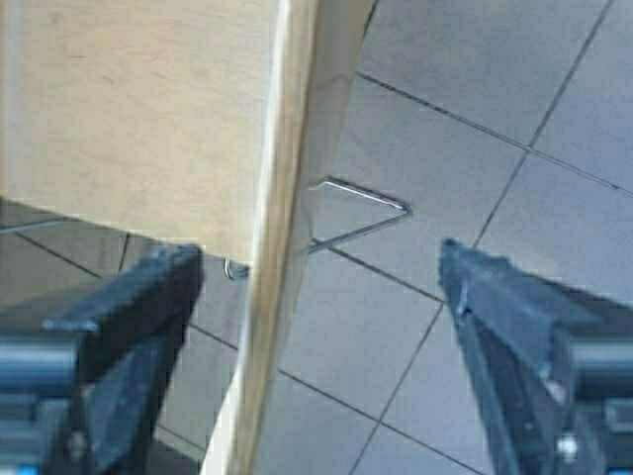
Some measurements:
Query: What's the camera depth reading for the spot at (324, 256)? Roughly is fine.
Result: 1124 millimeters
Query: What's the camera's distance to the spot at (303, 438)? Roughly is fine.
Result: 1282 millimeters
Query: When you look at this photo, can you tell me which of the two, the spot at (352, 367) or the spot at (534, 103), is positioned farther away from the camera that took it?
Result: the spot at (352, 367)
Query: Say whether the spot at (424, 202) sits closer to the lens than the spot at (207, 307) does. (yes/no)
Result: yes
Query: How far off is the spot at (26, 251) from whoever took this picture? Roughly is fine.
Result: 1305 millimeters
